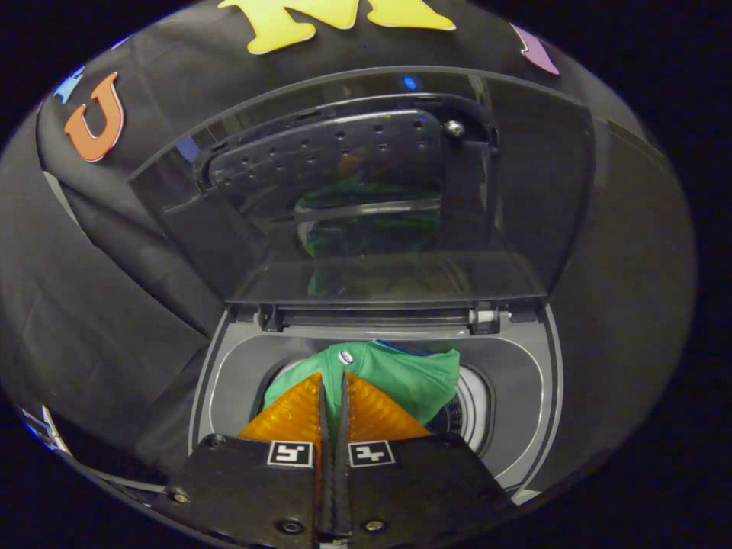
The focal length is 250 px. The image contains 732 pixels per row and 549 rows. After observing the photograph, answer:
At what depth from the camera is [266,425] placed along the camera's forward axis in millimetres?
76

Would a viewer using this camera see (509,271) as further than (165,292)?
No

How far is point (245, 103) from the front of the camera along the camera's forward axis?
105 millimetres

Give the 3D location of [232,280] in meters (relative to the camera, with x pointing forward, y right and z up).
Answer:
(0.236, -0.142, -0.008)

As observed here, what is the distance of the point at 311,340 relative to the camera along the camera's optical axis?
0.26m

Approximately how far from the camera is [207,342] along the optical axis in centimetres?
88.8

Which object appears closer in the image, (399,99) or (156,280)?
(399,99)

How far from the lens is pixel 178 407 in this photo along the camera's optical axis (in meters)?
0.75

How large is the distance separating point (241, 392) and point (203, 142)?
1.088ft

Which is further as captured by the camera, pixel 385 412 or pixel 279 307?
pixel 279 307

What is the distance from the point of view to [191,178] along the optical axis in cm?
14.2

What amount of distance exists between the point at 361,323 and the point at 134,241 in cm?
83.1

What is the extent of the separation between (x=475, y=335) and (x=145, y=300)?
985 mm

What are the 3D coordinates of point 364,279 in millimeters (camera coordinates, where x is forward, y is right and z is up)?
(215, -2, -5)

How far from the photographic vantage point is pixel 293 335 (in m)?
0.26

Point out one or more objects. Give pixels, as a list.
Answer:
- green garment (410,378)
- small tag (345,356)
- lid (376,191)
- washing machine (528,396)

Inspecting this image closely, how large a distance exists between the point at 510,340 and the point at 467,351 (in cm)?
5.0

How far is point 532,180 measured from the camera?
0.13 meters
